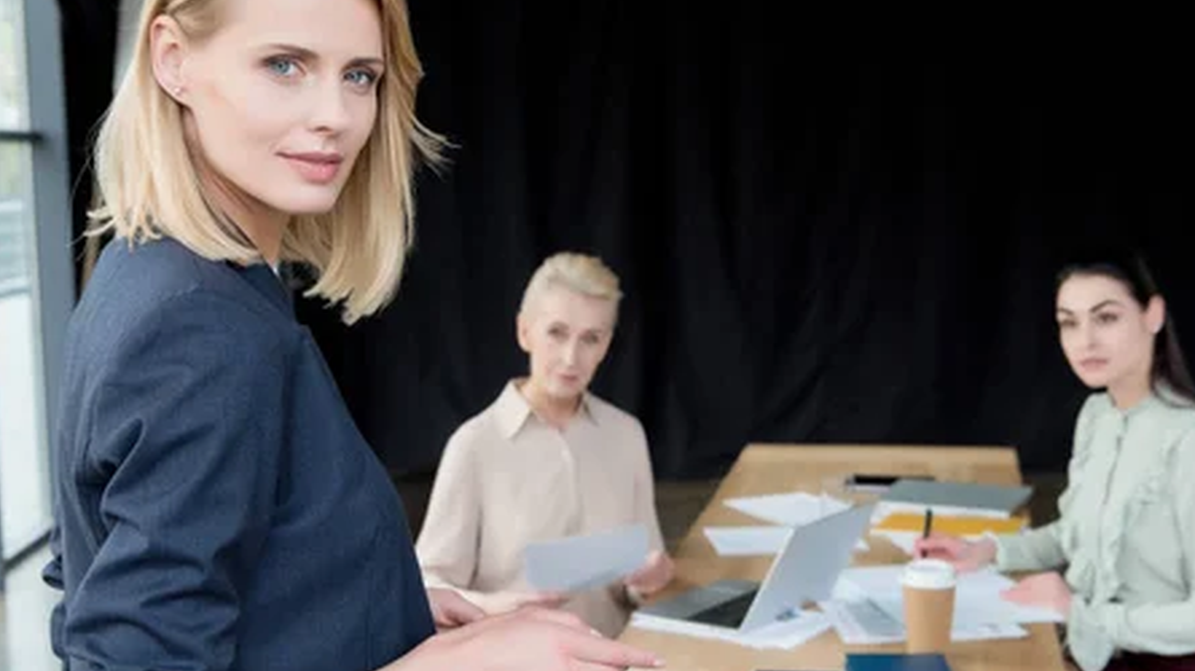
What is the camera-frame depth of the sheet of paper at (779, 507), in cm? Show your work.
Opposite edges: (732, 509), (844, 500)
Actual span across the line of sight ≈ 23.5 cm
Span in pixels = sqrt((844 - 732)^2 + (509 - 500)^2) = 112 px
Focal length ≈ 1640 px
Depth = focal length * actual span / span in pixels = 1640 * 23.5 / 112 = 344.1 cm
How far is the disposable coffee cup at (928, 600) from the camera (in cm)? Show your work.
Opposite edges: (928, 558), (927, 653)
Actual span across the line of sight ≈ 13.5 cm
Span in pixels = sqrt((928 - 927)^2 + (653 - 558)^2) = 95 px
Depth = focal length * actual span / span in pixels = 1640 * 13.5 / 95 = 233.1 cm
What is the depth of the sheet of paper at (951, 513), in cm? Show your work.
Opposite edges: (875, 513), (1011, 513)
Actual span across the line of sight ≈ 27.8 cm
Span in pixels = 1011 - 875 = 136 px
Depth = focal length * actual span / span in pixels = 1640 * 27.8 / 136 = 335.2 cm
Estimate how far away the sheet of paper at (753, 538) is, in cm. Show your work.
Opposite edges: (703, 535), (790, 535)
Actual span across the line of sight ≈ 16.6 cm
Span in pixels = 790 - 703 = 87 px
Depth = focal length * actual span / span in pixels = 1640 * 16.6 / 87 = 312.9 cm
